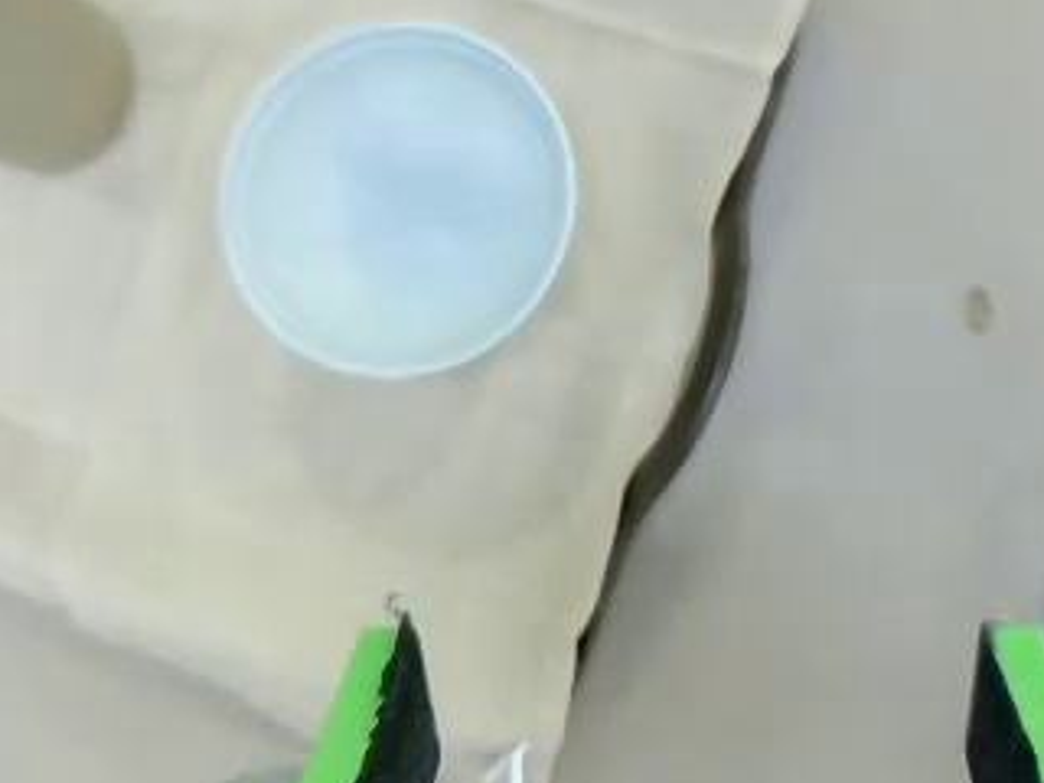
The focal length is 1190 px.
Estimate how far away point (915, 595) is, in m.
0.413
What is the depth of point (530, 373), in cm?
40.7
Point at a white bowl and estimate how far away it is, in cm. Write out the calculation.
Position in the image: (399, 200)
Endpoints: (216, 202), (575, 202)
Size in pixels = 575 - 216 = 359 px
Physical size ~ 12.3 cm
Distance = focal length * physical size / size in pixels = 1190 * 12.3 / 359 = 40.8 cm
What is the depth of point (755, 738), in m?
0.411
